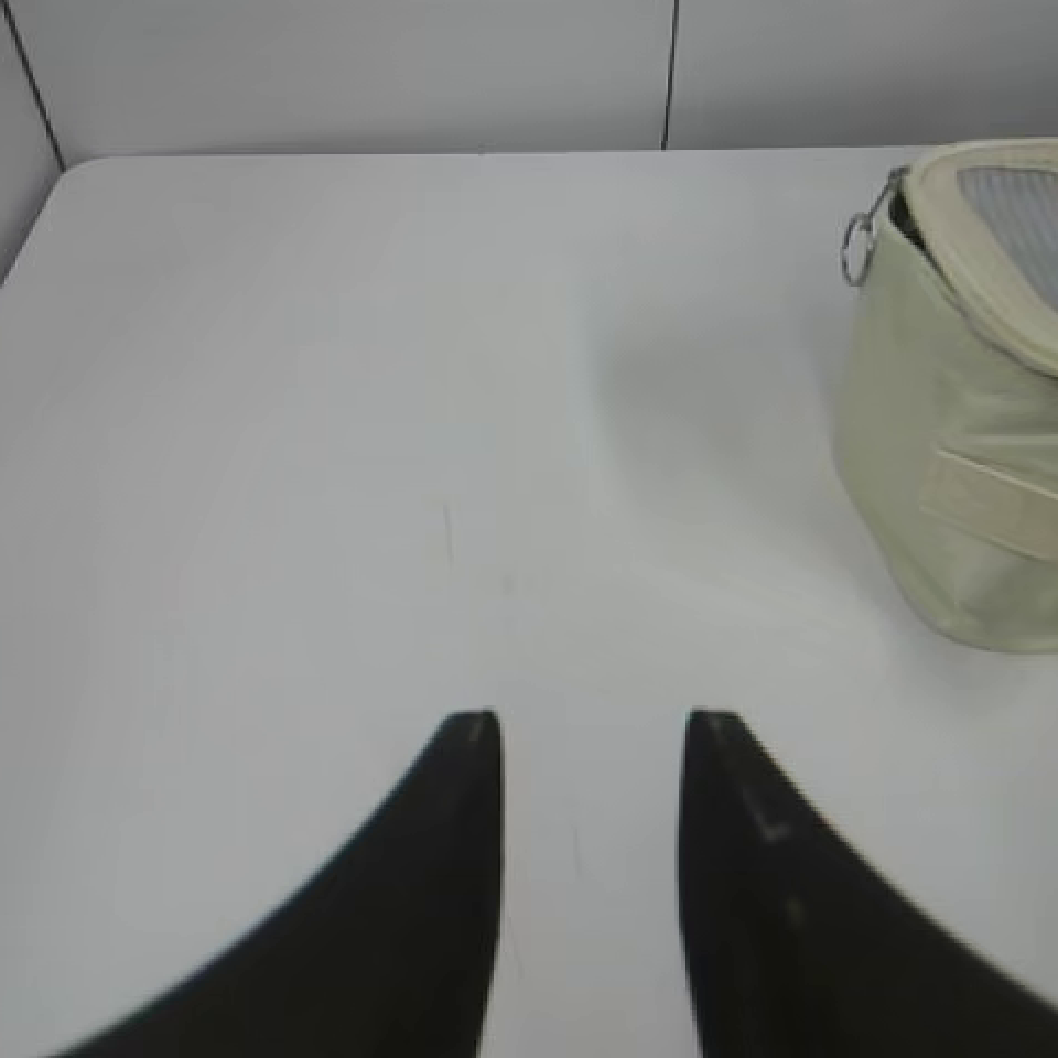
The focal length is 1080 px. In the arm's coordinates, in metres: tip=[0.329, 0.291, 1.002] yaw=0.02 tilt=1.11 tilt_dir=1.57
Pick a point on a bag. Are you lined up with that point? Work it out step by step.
Bag: at (1054, 424)
Where the gripper would land if lowered vertically: below the image
Offset right in the image ≈ 0.142 m
Offset up in the image ≈ 0.174 m
Image right, in the arm's axes = (cos(yaw), sin(yaw)) = (cos(0.02), sin(0.02)) = (1.000, 0.020)
Image up, in the arm's axes = (-sin(yaw), cos(yaw)) = (-0.020, 1.000)
Move = offset right · image right + offset up · image up = 0.142 · (1.000, 0.020) + 0.174 · (-0.020, 1.000) = (0.139, 0.177) m
New position = tip + move = (0.329, 0.291) + (0.139, 0.177) = (0.468, 0.468) m
Distance to move = √(0.139² + 0.177²) = 0.225 m
Lined up (within 0.02 m)? 0.225 ≥ 0.02, so no
